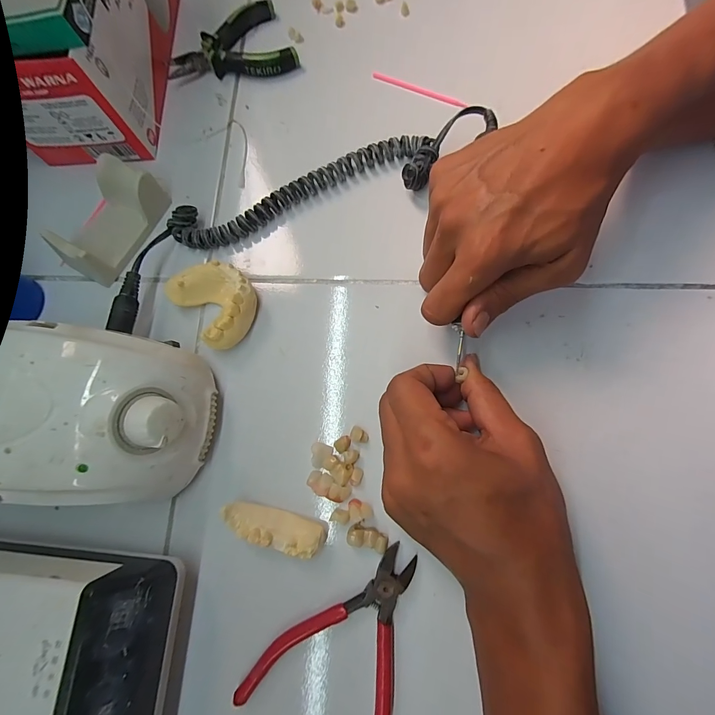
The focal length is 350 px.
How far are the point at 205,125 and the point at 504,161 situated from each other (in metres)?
0.264

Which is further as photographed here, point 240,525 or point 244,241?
point 244,241

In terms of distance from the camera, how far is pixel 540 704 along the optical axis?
0.156 m

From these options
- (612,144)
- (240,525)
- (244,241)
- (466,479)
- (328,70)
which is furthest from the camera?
(328,70)

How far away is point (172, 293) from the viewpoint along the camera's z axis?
26.0cm

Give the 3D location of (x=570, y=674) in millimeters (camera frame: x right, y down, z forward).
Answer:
(94, 141, 155)

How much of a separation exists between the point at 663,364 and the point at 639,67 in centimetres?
18.2

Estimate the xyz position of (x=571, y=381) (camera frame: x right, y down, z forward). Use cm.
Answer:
(15.1, 1.7, 24.6)

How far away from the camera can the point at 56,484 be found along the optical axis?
18.2 centimetres

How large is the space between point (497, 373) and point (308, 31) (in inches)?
14.09

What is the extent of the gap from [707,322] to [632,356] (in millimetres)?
55

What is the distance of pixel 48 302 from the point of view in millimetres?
285

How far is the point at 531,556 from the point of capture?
0.536ft

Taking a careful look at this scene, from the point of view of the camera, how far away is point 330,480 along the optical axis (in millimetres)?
237

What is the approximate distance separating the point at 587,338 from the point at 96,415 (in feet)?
1.031

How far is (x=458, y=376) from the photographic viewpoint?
22.8 cm

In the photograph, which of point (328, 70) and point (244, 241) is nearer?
point (244, 241)

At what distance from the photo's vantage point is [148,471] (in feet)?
0.668

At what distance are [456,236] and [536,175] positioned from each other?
0.162ft

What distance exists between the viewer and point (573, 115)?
18.7cm

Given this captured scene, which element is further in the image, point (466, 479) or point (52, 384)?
point (52, 384)

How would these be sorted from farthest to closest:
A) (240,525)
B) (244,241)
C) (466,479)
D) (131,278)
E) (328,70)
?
(328,70), (244,241), (131,278), (240,525), (466,479)

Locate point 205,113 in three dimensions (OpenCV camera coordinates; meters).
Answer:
(-0.136, -0.218, 0.313)
